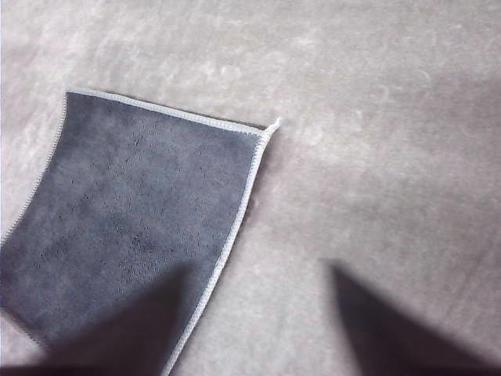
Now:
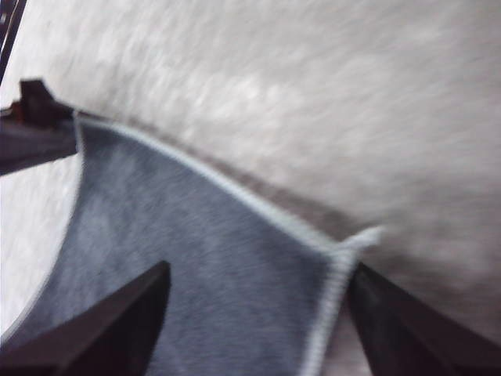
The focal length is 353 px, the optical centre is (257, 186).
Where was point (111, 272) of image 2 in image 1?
[95, 195]
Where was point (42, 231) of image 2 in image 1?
[4, 190]
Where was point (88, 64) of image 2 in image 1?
[55, 56]
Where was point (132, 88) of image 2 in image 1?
[108, 71]
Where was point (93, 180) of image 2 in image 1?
[72, 136]
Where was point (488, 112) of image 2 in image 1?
[327, 71]
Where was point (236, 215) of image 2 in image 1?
[202, 136]
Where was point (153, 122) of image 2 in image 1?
[130, 92]
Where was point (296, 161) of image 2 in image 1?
[239, 102]
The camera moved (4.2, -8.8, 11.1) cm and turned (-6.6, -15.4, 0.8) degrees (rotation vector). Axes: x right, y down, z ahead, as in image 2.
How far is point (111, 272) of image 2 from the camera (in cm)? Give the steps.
Same point in image 1: (95, 195)
Lens distortion: small
Corrected for the turn = (95, 195) rotated by (6.6, 15.4, -0.8) degrees = (199, 156)
Parallax in y = 156 - 272 = -116 px
Pixels from centre = 156 - 186 = -30 px
Depth = (focal length · move down - pixels from centre · move ahead) / parallax = (353 · (-8.8) - (-30) · 11.1) / (-116) = (-3106.4 - (-333)) / (-116) = -2773.4 / (-116) = 23.9 cm
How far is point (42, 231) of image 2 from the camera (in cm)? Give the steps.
Same point in image 1: (4, 190)
Lens distortion: small
Corrected for the turn = (4, 190) rotated by (6.6, 15.4, -0.8) degrees = (126, 154)
Parallax in x = 126 - 42 = 84 px
Pixels from centre = 126 - 257 = -131 px
Depth = (focal length · move right - pixels from centre · move ahead) / parallax = (353 · 4.2 - (-131) · 11.1) / 84 = (1482.6 - (-1454.1)) / 84 = 2936.7 / 84 = 35.0 cm
